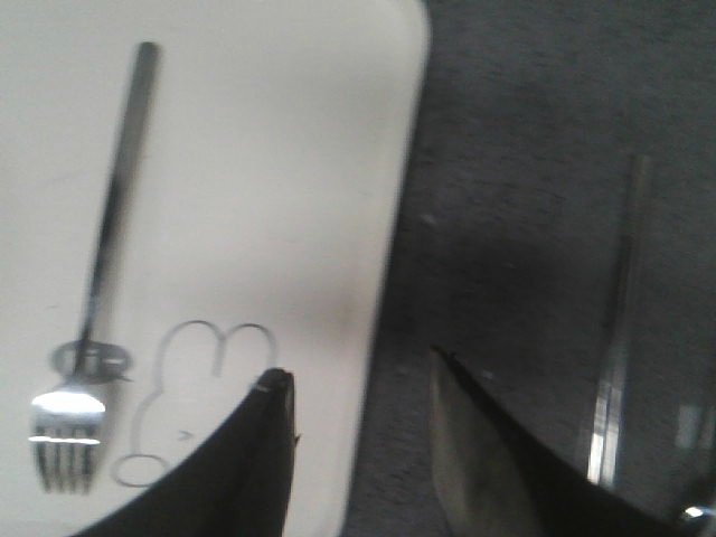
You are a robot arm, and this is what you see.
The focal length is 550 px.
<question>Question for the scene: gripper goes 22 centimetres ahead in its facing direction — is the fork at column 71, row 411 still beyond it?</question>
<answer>no</answer>
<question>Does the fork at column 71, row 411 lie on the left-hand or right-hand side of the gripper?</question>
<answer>left</answer>
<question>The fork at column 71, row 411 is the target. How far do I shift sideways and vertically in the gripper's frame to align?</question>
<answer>11.8 centimetres left; 6.7 centimetres down</answer>
